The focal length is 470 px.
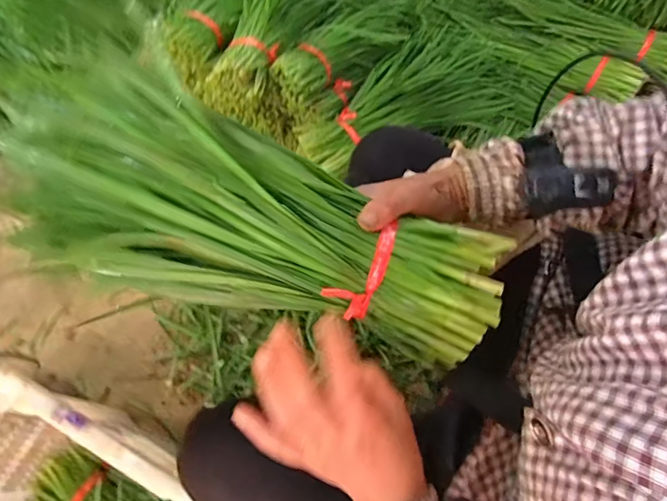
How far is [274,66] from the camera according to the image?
801mm

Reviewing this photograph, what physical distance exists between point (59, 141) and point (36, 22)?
3.085 feet

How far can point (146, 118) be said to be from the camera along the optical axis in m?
0.342

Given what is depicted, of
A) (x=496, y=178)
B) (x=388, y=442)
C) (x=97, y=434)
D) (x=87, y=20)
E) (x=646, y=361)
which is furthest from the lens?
(x=87, y=20)

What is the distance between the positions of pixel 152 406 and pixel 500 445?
70.5cm

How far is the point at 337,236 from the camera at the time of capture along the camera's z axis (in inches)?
13.81

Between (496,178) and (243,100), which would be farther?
(243,100)

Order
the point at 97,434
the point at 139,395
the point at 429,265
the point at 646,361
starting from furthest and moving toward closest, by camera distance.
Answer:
the point at 139,395
the point at 97,434
the point at 429,265
the point at 646,361

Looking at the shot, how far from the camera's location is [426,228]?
36.7 cm

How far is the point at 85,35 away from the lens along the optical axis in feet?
3.646

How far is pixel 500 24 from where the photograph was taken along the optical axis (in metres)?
1.034

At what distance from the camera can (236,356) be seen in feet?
2.982

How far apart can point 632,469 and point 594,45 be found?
3.329 ft

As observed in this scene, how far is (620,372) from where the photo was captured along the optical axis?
0.288 meters

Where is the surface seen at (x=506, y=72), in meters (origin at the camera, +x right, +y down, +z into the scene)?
(0.351, -0.361, 0.962)

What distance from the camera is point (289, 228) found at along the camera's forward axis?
0.343m

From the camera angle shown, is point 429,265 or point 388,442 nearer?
point 388,442

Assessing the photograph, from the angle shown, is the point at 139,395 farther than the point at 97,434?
Yes

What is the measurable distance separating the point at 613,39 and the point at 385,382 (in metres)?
0.995

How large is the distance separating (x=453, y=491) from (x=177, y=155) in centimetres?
37.8

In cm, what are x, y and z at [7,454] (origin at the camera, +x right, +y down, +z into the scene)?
(-49.2, 30.7, 70.5)

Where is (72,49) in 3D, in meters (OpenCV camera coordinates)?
(-0.622, -0.478, 1.112)

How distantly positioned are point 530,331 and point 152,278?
35.3 cm
